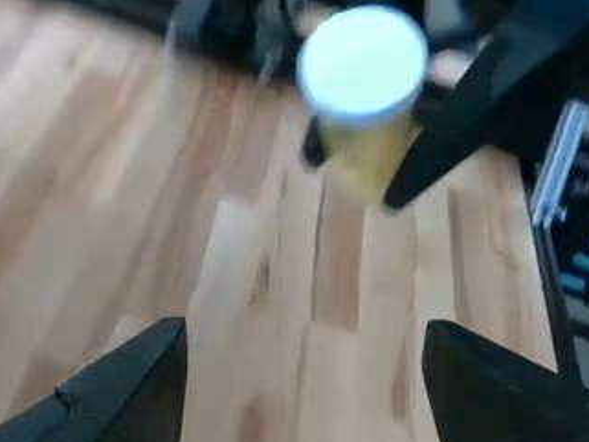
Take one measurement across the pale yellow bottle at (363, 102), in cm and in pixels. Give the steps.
Actual size ≈ 2.7 cm
Edge pixels: (301, 90), (412, 112)
Size in pixels = √((412 - 301)² + (112 - 90)²) = 113 px
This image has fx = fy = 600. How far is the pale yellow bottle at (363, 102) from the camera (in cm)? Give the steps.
Depth = focal length × actual size / size in pixels = 600 × 2.7 / 113 = 14.3 cm
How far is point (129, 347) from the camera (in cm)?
8.9
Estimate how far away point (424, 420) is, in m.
0.443
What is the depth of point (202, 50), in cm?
63.9
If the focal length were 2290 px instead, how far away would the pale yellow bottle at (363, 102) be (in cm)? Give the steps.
Depth = focal length × actual size / size in pixels = 2290 × 2.7 / 113 = 54.7 cm
